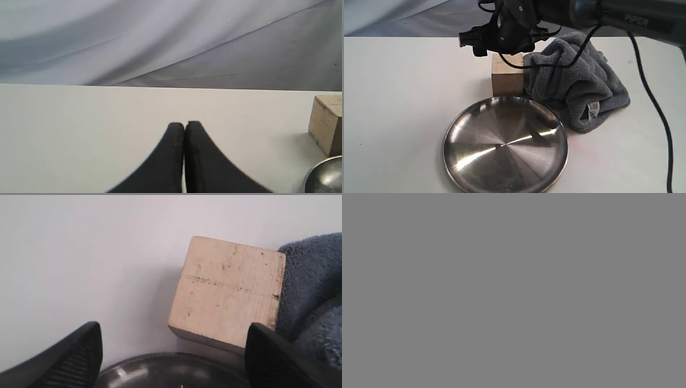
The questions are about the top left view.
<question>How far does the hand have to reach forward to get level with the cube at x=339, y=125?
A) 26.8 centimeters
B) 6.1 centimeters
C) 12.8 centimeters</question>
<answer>A</answer>
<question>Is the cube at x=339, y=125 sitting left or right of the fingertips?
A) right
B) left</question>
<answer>A</answer>
